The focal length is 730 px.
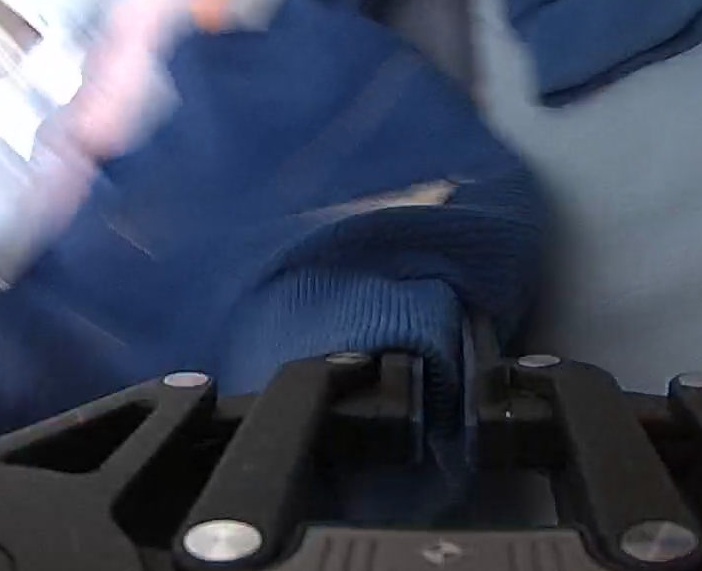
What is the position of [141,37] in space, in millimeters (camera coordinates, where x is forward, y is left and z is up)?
(792, 245, 273)

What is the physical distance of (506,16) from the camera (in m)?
0.274

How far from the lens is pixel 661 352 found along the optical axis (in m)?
0.159

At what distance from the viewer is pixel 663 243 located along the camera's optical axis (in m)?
0.172

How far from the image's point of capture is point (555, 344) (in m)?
0.182

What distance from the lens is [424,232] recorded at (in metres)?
0.155

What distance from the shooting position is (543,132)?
0.741 ft

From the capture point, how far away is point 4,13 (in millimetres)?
2519

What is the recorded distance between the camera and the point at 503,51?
265 mm

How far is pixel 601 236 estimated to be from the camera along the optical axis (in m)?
0.188
